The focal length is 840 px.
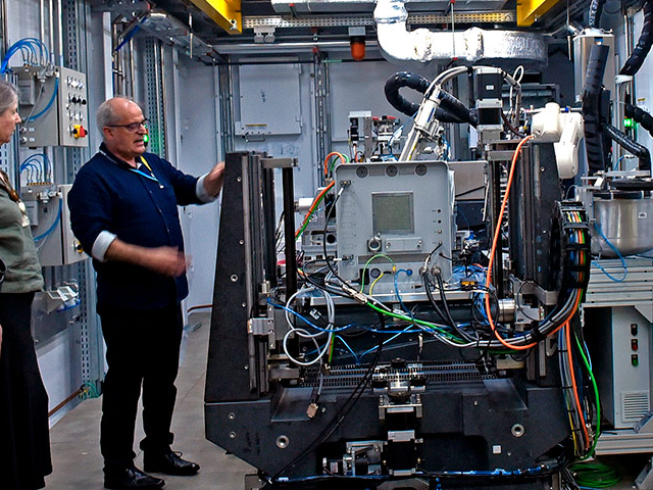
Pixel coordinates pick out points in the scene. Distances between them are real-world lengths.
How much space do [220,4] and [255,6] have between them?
2.92 ft

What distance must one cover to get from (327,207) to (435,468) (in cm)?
109

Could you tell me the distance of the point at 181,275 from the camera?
347 cm

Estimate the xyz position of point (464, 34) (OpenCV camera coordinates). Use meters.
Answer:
(1.12, -1.70, 6.82)

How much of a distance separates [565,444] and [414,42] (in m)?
4.80

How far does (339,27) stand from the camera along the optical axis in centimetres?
764

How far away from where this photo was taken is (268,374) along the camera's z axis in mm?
2334

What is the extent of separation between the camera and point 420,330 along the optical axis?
98.6 inches

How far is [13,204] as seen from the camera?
2725mm

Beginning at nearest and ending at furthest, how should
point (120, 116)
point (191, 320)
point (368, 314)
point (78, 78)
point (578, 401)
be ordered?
point (578, 401) → point (368, 314) → point (120, 116) → point (78, 78) → point (191, 320)

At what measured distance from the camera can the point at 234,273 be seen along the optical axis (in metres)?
2.29

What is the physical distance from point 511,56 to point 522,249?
4753mm

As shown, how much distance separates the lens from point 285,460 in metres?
2.32

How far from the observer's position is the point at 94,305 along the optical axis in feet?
17.4

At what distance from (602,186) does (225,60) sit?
5517mm

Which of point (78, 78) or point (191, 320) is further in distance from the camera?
point (191, 320)

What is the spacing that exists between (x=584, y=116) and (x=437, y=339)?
1.78 metres

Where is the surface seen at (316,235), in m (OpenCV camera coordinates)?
(-0.04, -0.04, 3.40)

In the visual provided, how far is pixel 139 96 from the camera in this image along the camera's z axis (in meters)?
6.76

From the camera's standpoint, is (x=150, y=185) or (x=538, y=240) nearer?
(x=538, y=240)

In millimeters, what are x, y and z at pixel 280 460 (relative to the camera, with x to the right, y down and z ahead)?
(-129, 599, 2323)

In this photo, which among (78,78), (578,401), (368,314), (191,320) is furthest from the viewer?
(191,320)
